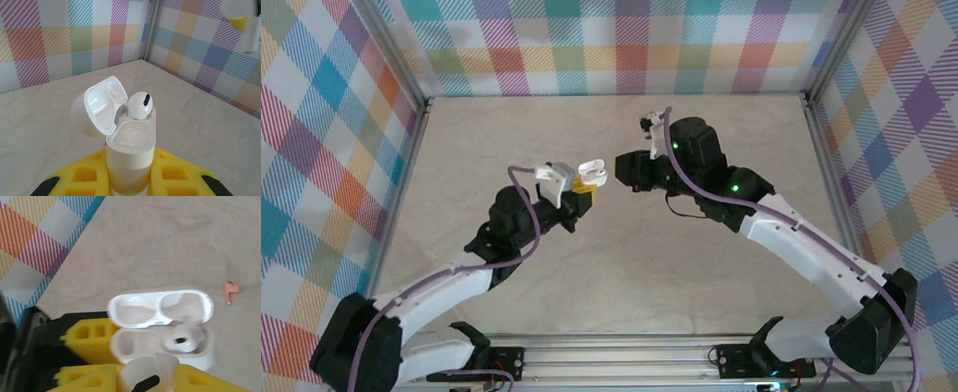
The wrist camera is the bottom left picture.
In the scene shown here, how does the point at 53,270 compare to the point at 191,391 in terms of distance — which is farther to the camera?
the point at 53,270

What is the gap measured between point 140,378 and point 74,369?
0.097 metres

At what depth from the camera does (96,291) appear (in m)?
0.589

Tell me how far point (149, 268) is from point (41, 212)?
0.322 m

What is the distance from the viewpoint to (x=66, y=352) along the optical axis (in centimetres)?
19.2

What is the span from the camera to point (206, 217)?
502 millimetres

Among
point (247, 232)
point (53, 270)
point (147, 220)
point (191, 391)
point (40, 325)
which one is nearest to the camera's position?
point (191, 391)

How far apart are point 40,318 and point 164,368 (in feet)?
0.516

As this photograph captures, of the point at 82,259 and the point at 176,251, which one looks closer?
the point at 176,251

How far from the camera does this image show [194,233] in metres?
0.504

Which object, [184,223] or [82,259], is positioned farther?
[82,259]

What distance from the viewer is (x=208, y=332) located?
16.3 centimetres

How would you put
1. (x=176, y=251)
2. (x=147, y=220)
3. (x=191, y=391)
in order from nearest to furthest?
(x=191, y=391)
(x=176, y=251)
(x=147, y=220)

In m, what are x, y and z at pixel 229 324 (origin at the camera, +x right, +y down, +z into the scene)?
(0.136, 0.041, 0.401)

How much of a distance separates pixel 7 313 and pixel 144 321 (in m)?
0.077

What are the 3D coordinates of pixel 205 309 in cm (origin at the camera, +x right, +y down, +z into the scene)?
(4.1, 0.8, 16.1)

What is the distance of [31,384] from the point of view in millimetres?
178

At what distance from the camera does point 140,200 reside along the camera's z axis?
24.71 inches

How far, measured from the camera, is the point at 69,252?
0.767 m

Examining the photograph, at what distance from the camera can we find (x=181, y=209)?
546mm

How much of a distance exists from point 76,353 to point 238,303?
0.933 ft

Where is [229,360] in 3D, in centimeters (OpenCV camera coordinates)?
(12.8, 8.6, 38.3)

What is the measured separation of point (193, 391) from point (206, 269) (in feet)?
1.327
